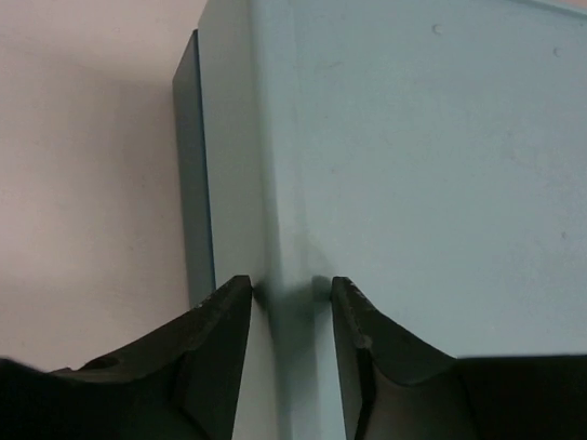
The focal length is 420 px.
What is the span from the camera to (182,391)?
0.222 ft

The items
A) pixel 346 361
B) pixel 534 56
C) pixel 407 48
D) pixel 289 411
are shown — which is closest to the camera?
pixel 346 361

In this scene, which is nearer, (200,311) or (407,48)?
(200,311)

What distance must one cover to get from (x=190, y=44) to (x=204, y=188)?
75 mm

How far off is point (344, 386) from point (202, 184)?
15.2 centimetres

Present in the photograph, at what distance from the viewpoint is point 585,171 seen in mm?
216

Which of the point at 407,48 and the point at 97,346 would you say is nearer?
the point at 407,48

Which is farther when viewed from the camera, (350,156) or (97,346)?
(97,346)

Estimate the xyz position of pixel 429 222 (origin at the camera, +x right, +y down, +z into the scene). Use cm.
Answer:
(5.5, 0.1, 16.9)

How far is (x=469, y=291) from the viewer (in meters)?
0.177

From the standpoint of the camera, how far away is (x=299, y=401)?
0.457 feet

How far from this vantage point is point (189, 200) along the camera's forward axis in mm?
268

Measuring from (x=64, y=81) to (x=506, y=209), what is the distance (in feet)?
0.863

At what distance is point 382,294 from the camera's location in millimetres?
159

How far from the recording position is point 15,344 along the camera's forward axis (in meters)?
0.249

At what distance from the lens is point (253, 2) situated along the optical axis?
14.3 cm

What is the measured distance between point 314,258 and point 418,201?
0.052m

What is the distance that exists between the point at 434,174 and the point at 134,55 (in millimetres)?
217

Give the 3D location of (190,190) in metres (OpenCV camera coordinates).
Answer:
(-0.062, -0.018, 0.262)

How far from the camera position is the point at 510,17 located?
19.4cm

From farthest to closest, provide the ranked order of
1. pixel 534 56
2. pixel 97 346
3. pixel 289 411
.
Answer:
1. pixel 97 346
2. pixel 534 56
3. pixel 289 411

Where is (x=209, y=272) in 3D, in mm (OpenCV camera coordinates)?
(-48, 31, 245)

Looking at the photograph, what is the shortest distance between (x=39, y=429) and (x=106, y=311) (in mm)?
253
